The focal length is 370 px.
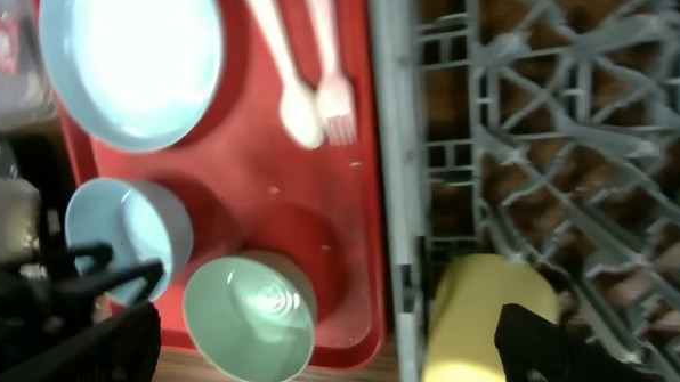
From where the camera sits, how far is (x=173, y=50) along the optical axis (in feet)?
1.012

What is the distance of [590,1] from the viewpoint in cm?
23.1

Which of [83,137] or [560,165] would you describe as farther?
[83,137]

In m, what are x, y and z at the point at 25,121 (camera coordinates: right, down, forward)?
(-0.327, -0.072, 0.369)

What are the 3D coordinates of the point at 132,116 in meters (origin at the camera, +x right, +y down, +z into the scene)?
(-0.192, -0.069, 0.334)

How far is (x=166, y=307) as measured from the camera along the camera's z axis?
0.382 m

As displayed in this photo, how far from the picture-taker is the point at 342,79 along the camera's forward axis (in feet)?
0.901

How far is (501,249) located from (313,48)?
0.632ft

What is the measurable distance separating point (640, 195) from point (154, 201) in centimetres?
36.4

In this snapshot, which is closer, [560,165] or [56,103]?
[560,165]

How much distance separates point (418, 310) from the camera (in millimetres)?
217

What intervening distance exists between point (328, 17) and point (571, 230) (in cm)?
23.1

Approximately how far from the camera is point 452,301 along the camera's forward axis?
0.228m

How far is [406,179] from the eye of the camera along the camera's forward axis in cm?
19.4

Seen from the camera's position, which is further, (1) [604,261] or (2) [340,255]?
(2) [340,255]

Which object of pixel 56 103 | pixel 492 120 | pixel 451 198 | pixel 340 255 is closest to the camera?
pixel 492 120

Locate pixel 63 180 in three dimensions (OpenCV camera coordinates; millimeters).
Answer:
(-292, -11, 378)

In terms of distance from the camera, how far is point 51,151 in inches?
14.63

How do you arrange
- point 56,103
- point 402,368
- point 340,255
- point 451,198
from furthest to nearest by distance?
point 56,103 > point 340,255 > point 451,198 > point 402,368

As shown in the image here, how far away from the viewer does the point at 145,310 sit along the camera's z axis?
0.087 m

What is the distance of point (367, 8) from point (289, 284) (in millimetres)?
212

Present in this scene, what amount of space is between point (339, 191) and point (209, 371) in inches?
9.91

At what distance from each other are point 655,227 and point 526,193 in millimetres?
81
